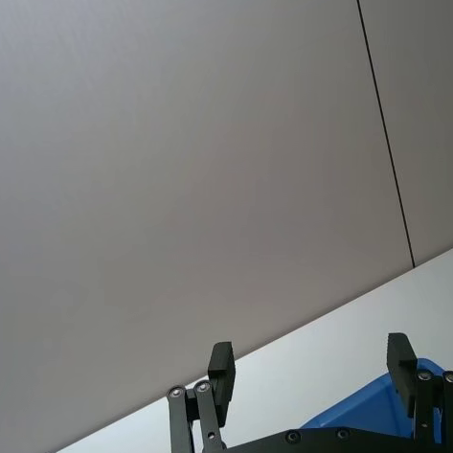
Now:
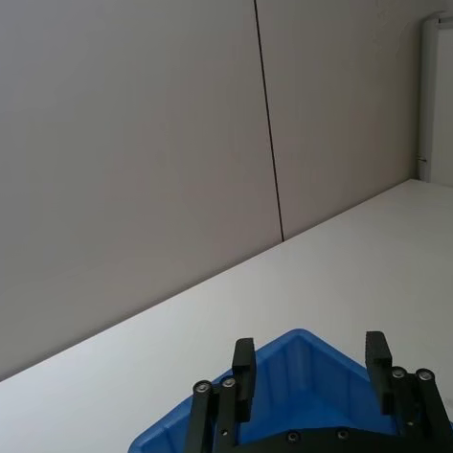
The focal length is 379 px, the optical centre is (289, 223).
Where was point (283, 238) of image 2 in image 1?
[414, 264]
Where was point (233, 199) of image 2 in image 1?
[360, 229]
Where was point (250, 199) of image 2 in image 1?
[377, 228]
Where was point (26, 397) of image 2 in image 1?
hidden
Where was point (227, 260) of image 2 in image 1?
[358, 287]
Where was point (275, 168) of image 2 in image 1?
[400, 195]
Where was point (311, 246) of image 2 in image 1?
[444, 271]
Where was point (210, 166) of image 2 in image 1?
[336, 200]
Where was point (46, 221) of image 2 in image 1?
[206, 259]
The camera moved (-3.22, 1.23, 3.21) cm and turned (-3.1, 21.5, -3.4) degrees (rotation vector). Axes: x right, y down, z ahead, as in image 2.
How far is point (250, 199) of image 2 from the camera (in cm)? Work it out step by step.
Same point in image 1: (377, 228)
Lens distortion: small
Without the rotation = (377, 228) rotated by (3.1, -21.5, 3.4) degrees = (233, 208)
Parallax in x = 233 - 250 = -17 px
Pixels from centre = 233 - 289 = -56 px
Depth = (focal length * move right - pixels from centre * move ahead) / parallax = (379 * (-3.22) - (-56) * 3.21) / (-17) = (-1220.38 - (-179.76)) / (-17) = -1040.62 / (-17) = 61.2 cm
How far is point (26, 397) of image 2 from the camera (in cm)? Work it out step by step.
Same point in image 1: hidden, so can't triangulate
Depth ~ 39.8 cm
